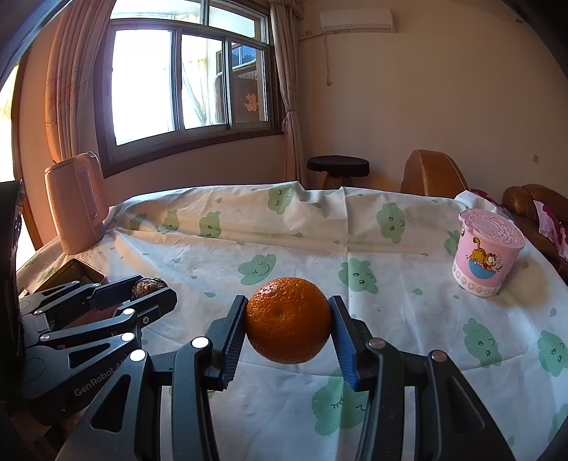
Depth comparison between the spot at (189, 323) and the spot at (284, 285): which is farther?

The spot at (189, 323).

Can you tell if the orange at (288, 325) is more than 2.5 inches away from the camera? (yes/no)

Yes.

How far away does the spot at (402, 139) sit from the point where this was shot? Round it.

71 inches.

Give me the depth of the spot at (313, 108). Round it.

83 inches.

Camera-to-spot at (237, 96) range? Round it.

64 inches.

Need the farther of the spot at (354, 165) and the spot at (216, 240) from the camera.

The spot at (354, 165).

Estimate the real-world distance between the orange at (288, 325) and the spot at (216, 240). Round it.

10 inches.

